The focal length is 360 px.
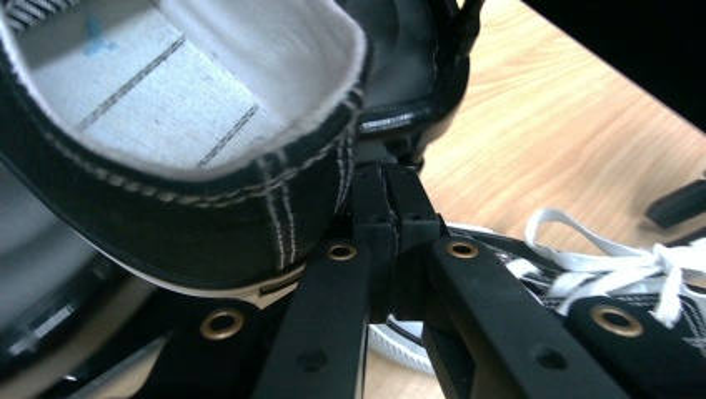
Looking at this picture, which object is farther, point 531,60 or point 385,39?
point 531,60

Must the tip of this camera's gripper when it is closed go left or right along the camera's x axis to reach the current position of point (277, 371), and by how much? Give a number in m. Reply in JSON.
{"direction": "left", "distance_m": 0.020}

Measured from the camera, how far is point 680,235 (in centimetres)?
27.9

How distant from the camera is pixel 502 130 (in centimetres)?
30.8

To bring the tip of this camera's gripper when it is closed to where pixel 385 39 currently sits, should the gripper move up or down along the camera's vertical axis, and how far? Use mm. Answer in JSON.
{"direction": "up", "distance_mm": 82}

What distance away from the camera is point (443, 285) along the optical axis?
71 mm

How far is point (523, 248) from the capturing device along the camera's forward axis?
20.2 centimetres

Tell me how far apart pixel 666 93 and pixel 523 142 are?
0.702ft

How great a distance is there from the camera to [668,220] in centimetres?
26.6

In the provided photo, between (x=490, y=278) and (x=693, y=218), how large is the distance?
12.60 inches

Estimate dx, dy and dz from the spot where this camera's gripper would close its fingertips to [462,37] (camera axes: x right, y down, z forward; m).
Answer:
(0.043, -0.080, 0.062)

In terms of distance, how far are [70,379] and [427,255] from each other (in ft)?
0.643

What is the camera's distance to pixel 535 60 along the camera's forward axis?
35.9 cm

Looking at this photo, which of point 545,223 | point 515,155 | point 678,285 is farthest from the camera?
point 515,155

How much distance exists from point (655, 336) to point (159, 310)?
0.677 ft

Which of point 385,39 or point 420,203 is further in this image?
point 385,39

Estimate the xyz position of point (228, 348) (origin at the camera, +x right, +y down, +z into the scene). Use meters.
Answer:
(-0.019, 0.023, 0.055)

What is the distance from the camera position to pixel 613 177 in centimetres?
30.0

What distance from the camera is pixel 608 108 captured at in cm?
34.0

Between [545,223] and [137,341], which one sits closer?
[137,341]

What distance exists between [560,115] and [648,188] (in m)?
0.093

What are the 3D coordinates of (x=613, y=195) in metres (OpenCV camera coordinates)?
(0.211, -0.004, 0.290)

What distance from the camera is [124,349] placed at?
7.27 inches

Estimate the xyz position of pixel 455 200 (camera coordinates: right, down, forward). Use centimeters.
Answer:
(7.6, 0.0, 26.8)

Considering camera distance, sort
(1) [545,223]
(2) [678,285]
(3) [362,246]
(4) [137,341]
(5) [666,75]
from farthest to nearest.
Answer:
(5) [666,75], (1) [545,223], (4) [137,341], (2) [678,285], (3) [362,246]

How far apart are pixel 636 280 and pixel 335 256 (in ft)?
0.521

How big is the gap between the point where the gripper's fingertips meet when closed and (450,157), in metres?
0.191
